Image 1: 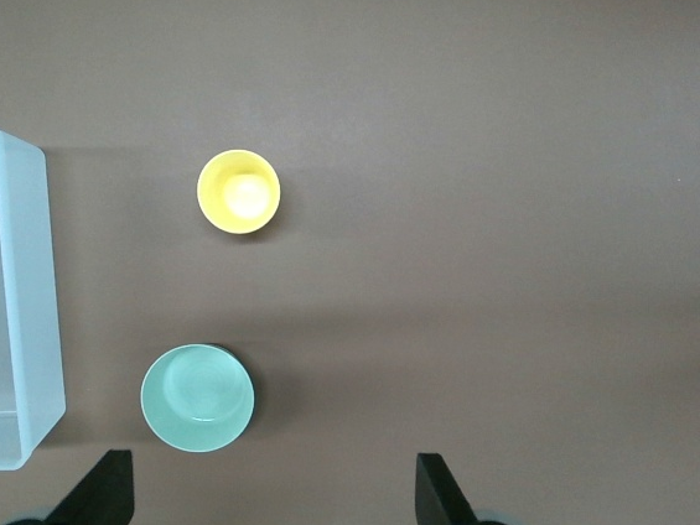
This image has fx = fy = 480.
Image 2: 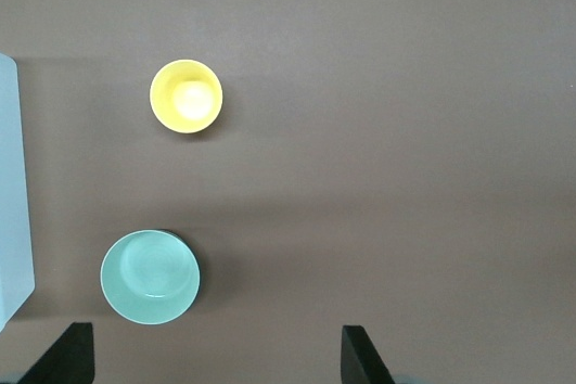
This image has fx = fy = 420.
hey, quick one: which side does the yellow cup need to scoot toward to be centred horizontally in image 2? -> right
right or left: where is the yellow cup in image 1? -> left
